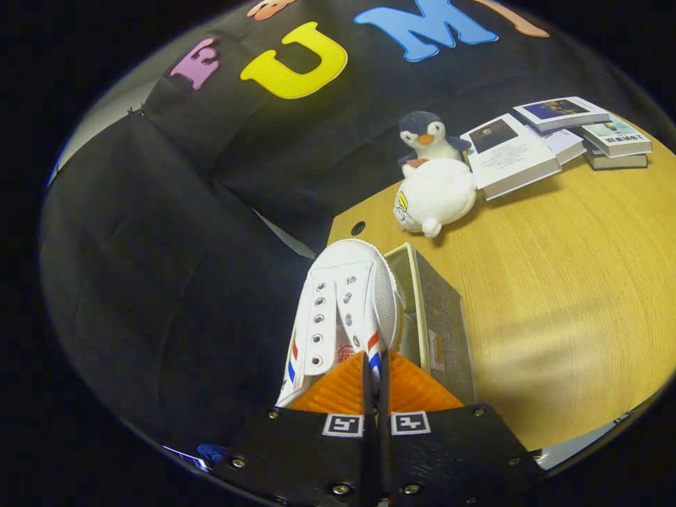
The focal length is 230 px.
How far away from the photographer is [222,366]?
2.101 feet

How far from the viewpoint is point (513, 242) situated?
0.294 metres

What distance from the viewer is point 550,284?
8.42 inches

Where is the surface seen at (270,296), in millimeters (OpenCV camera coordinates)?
(-278, 195, 892)

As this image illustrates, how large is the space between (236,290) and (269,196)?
45.0cm

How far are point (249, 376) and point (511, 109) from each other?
1280 mm

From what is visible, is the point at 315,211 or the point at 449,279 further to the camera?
the point at 315,211

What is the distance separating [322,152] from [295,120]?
0.545ft

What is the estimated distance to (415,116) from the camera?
15.17 inches

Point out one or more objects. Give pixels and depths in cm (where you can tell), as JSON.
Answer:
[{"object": "white canvas shoe", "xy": [340, 310], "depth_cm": 15.7}, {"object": "plush penguin", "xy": [426, 138], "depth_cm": 39.8}, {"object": "boxy storage box", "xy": [436, 310], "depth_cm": 21.3}, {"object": "wood-grain desk", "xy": [587, 282]}, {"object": "round white plush", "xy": [436, 198], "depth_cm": 37.5}]

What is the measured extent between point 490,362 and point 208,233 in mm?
934

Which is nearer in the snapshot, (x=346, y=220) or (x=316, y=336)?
(x=316, y=336)

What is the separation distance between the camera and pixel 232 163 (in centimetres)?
79.7

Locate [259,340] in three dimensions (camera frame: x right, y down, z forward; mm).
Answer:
(-310, 368, 787)

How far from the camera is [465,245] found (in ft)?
1.214

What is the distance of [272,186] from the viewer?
876 millimetres

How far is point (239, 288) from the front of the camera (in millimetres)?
815

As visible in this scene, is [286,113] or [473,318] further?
[286,113]
